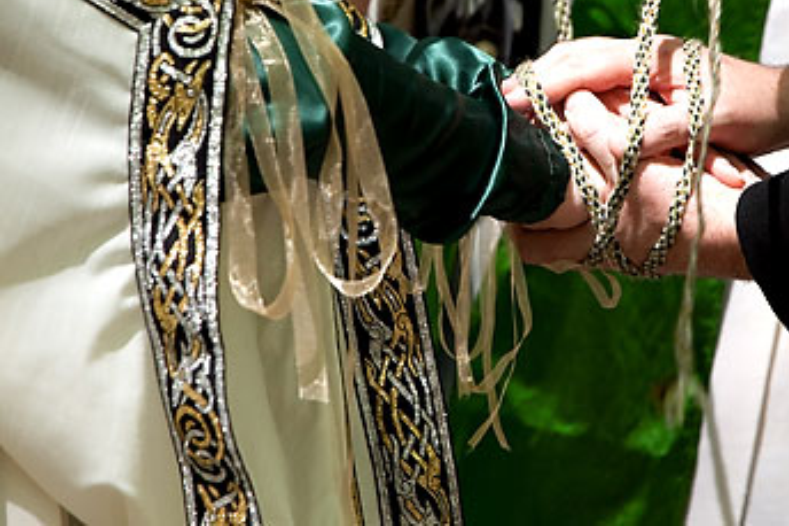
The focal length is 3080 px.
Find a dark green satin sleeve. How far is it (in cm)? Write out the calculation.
Location: (436, 129)
Endpoints: (276, 19), (551, 212)
Span in the image = √((551 - 276)² + (212 - 19)²) = 336 px
Actual span ≈ 21.9 cm
Depth = focal length · actual span / span in the image = 3080 · 21.9 / 336 = 200.8 cm
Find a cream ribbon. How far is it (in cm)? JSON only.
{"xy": [287, 166], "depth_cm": 189.2}
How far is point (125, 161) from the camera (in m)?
1.84
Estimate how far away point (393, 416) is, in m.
1.98
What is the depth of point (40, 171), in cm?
182.5
